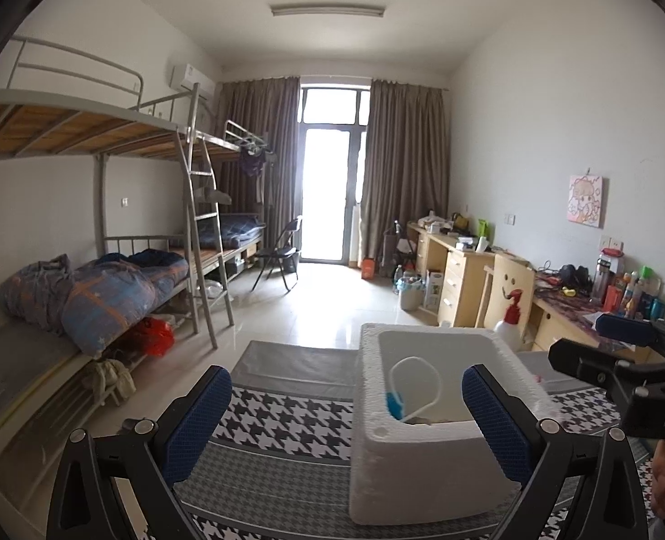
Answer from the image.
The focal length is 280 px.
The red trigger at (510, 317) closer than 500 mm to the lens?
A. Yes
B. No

A

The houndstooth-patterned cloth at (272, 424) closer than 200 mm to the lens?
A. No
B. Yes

A

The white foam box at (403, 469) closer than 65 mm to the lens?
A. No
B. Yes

A

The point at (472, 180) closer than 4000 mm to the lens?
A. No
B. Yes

B

